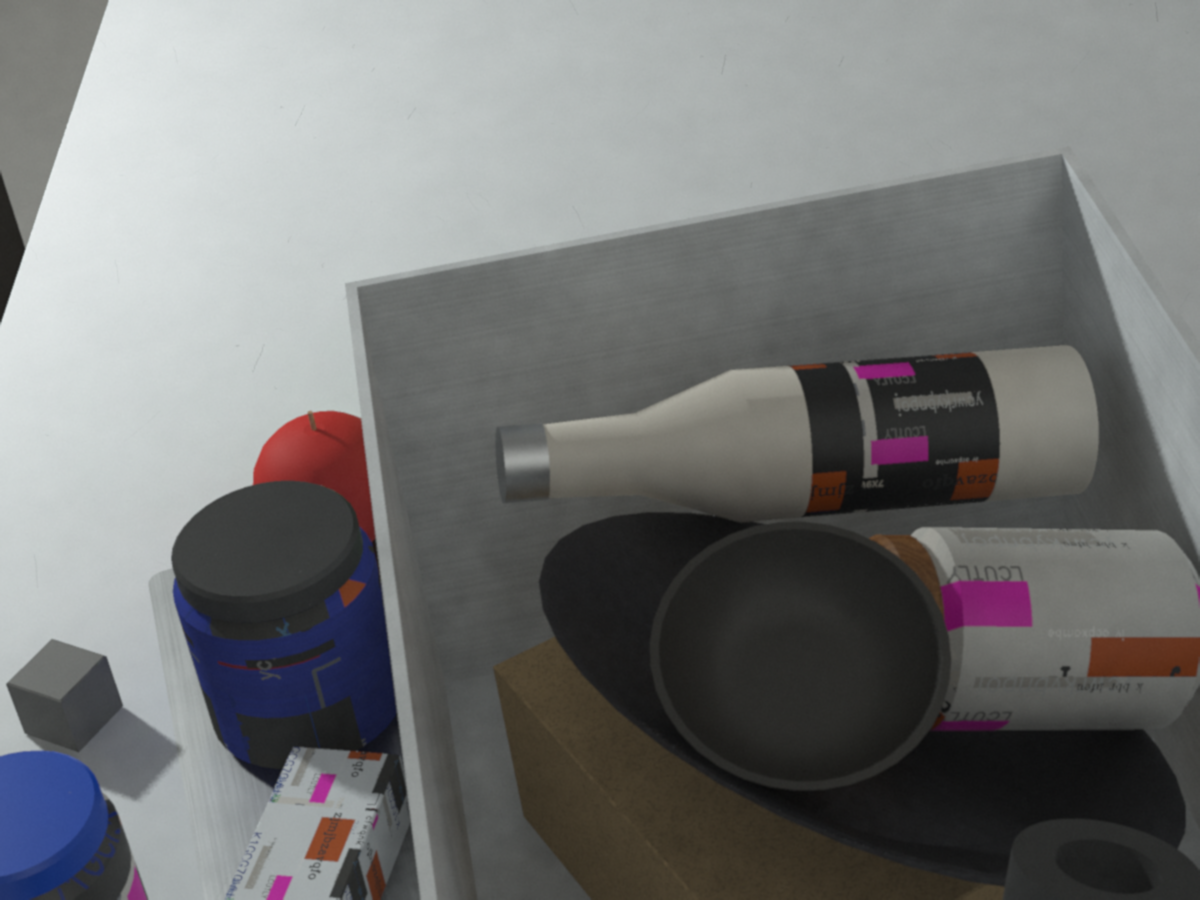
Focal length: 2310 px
(1) For the bowl near [800, 655] and the point at [907, 34], whose distance to the camera is larger?
Solution: I think the point at [907, 34].
(2) Please tell me the depth of the bottle near [830, 438] as seen from the camera. Measure in cm. A rough figure will do.
Solution: Close to 88 cm.
(3) The bottle near [830, 438] is how far from the jar near [285, 621], in cm? A rough figure will do.
Solution: They're about 25 cm apart.
(4) What's the range from the camera to the jar near [285, 621], in cm? A rough figure will do.
Solution: Somewhere near 97 cm.
(5) depth from camera for the point at [796, 449]
Measure in cm. A rough figure will do.
Solution: Its depth is about 88 cm.
(6) Give me the range from the camera to the point at [460, 661]. Measure in cm. A rough figure will do.
Solution: Somewhere near 105 cm.
